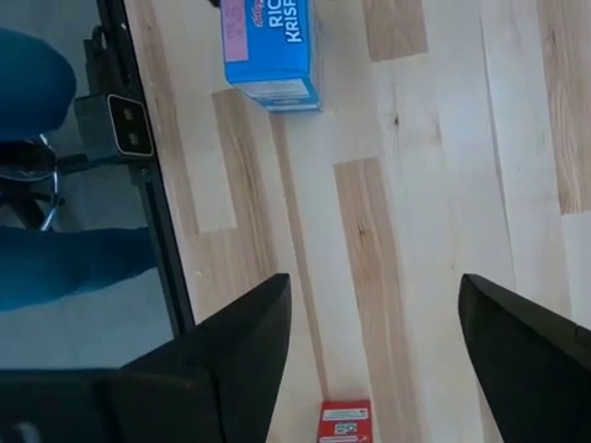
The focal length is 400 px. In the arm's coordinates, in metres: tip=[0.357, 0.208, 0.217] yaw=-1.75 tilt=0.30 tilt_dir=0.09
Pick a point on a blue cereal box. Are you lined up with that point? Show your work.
Blue cereal box: pixel (269, 28)
Where the gripper would land: (375, 227)
Offset right in the picture ≈ -0.055 m
Offset up in the picture ≈ 0.109 m
Picture right, in the arm's axes = (cos(yaw), sin(yaw)) = (cos(-1.75), sin(-1.75)) = (-0.178, -0.984)
Picture up, in the arm's axes = (-sin(yaw), cos(yaw)) = (0.984, -0.178)
Move = offset right × picture right + offset up × picture up = -0.055 × (-0.178, -0.984) + 0.109 × (0.984, -0.178) = (0.117, 0.035) m
Goal = tip + move = (0.357, 0.208) + (0.117, 0.035) = (0.474, 0.243) m
Length of the move = √(0.117² + 0.035²) = 0.122 m
Lined up (within 0.02 m)? 0.122 ≥ 0.02, so no
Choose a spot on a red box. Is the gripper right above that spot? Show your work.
Red box: pixel (345, 416)
Where the gripper would land: (375, 227)
Offset right in the picture ≈ -0.023 m
Offset up in the picture ≈ -0.154 m
Picture right, in the arm's axes = (cos(yaw), sin(yaw)) = (cos(-1.75), sin(-1.75)) = (-0.178, -0.984)
Picture up, in the arm's axes = (-sin(yaw), cos(yaw)) = (0.984, -0.178)
Move = offset right × picture right + offset up × picture up = -0.023 × (-0.178, -0.984) + (-0.154) × (0.984, -0.178) = (-0.147, 0.050) m
Goal = tip + move = (0.357, 0.208) + (-0.147, 0.050) = (0.210, 0.258) m
Length of the move = √((-0.147)² + 0.050²) = 0.155 m
Lined up (within 0.02 m)? 0.155 ≥ 0.02, so no
